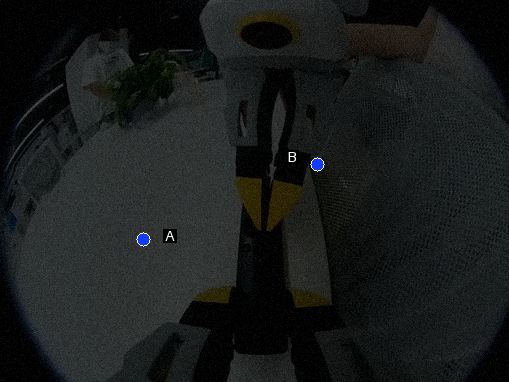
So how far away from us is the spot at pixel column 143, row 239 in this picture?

15.4 cm

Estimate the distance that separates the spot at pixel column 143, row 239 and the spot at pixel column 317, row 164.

25.5 cm

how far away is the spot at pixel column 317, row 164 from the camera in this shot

23.7 cm

